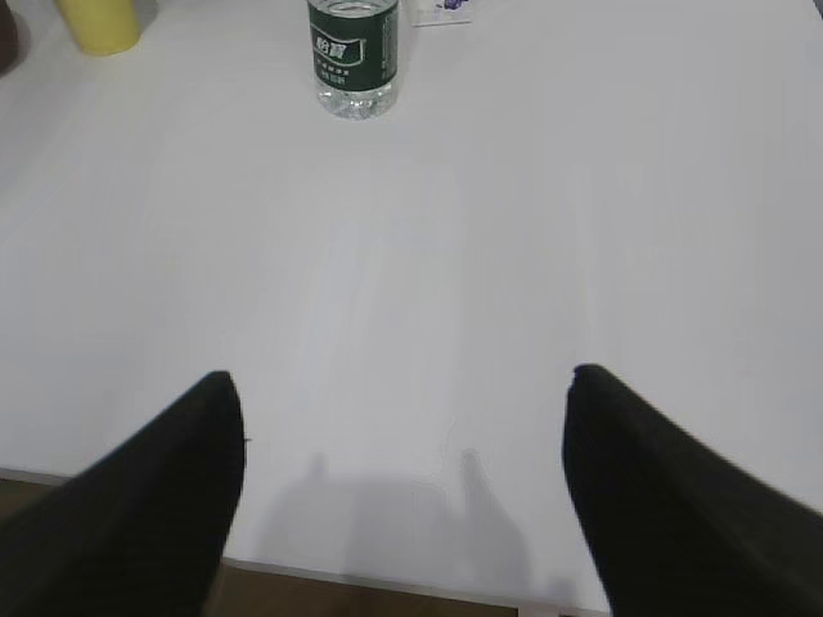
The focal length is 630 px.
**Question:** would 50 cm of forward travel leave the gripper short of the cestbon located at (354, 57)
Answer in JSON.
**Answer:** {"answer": false}

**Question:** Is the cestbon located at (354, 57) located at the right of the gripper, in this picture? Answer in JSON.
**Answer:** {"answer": false}

